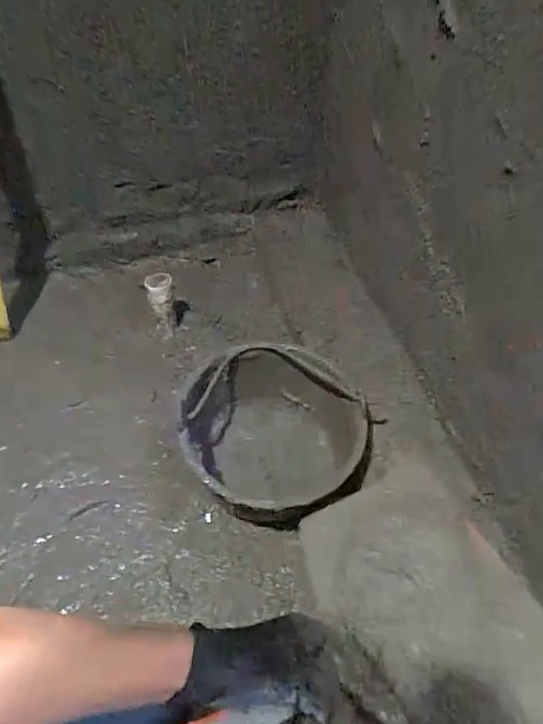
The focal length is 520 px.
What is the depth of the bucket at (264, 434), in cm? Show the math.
Opposite edges: (178, 434), (372, 434)
Actual span: about 31.6 cm
Span in the image = 372 - 178 = 194 px
Distance = focal length * actual span / span in the image = 520 * 31.6 / 194 = 84.7 cm
